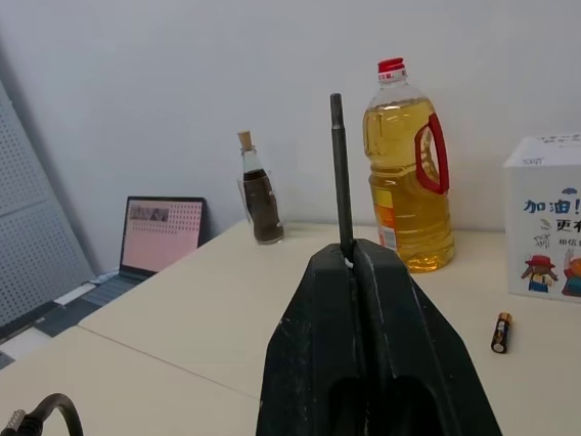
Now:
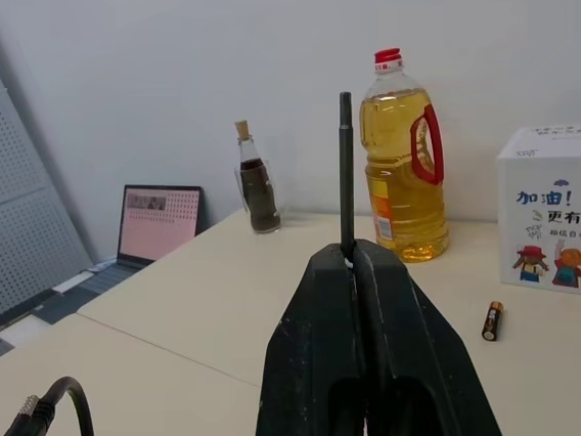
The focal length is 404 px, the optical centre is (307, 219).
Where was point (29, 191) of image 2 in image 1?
[32, 203]
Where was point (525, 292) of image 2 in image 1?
[534, 302]
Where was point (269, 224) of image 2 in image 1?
[272, 235]
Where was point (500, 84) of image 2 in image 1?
[504, 93]
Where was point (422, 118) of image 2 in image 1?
[427, 127]
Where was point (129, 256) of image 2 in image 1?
[131, 268]
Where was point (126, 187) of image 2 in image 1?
[129, 199]
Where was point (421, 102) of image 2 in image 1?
[425, 112]
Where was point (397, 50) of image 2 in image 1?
[400, 60]
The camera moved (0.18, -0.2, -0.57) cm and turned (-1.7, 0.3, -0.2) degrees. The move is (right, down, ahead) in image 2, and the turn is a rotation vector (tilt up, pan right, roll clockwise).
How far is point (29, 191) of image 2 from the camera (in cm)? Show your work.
Match in image 1: (32, 203)
Lens distortion: small
Without the rotation = (32, 203) rotated by (1.7, -0.3, 0.2) degrees = (29, 190)
Parallax in y = 190 - 191 = -1 px, too small to triangulate
Estimated depth ≈ 133.9 cm
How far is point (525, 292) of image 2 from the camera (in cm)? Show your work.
Match in image 1: (534, 302)
Lens distortion: small
Without the rotation = (534, 302) rotated by (1.7, -0.3, 0.2) degrees = (530, 290)
Parallax in x = 530 - 525 = 5 px, too small to triangulate
Estimated depth ≈ 44.7 cm
